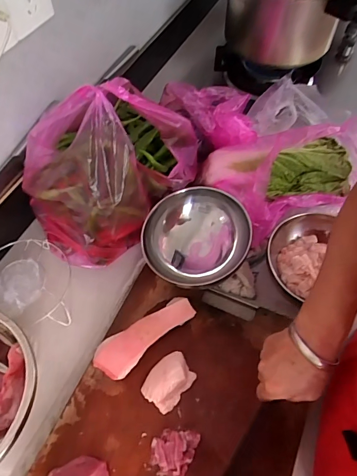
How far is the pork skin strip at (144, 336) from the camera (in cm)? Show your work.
Opposite edges: (102, 372), (186, 298)
Actual size ≈ 16.4 cm
Apparent size = √((186 − 102)² + (372 − 298)²) = 112 px
Focal length ≈ 360 px
Distance = focal length × actual size / apparent size = 360 × 16.4 / 112 = 52.7 cm
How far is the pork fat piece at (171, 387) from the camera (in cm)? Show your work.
Opposite edges: (183, 355), (145, 398)
Actual size ≈ 8.0 cm
Apparent size = √((183 − 145)² + (398 − 355)²) = 57 px
Distance = focal length × actual size / apparent size = 360 × 8.0 / 57 = 50.5 cm
